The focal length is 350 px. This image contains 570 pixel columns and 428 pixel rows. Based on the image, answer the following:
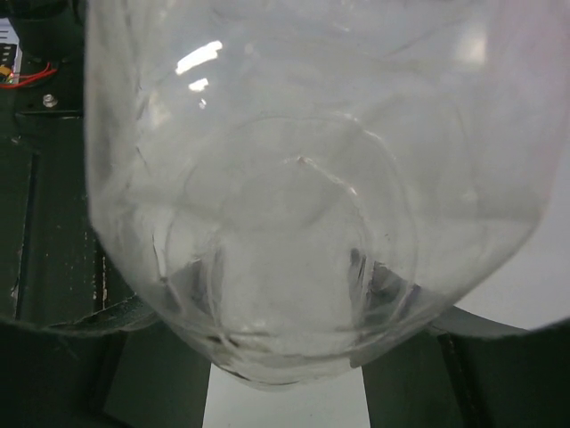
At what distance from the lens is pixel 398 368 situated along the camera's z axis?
0.266 ft

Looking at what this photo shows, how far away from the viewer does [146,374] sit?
68mm

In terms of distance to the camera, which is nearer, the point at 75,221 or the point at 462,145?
the point at 75,221

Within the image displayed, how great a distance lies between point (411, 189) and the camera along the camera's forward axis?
1.282 feet

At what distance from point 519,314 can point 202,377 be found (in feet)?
1.32

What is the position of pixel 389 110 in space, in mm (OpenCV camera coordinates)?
(118, -125, 408)

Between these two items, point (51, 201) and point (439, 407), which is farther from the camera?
point (51, 201)

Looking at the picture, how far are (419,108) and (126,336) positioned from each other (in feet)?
1.44

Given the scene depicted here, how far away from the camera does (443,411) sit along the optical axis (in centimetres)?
6.4

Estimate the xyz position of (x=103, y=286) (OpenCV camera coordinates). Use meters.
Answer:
(-0.170, 0.065, 0.318)

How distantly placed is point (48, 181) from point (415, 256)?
384 mm

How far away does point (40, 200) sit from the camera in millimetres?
339

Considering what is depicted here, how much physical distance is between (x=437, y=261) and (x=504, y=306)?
0.323 ft

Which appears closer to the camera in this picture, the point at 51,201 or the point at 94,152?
the point at 51,201

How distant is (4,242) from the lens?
315mm

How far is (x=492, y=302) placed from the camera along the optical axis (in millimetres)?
388

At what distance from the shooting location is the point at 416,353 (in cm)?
7.0
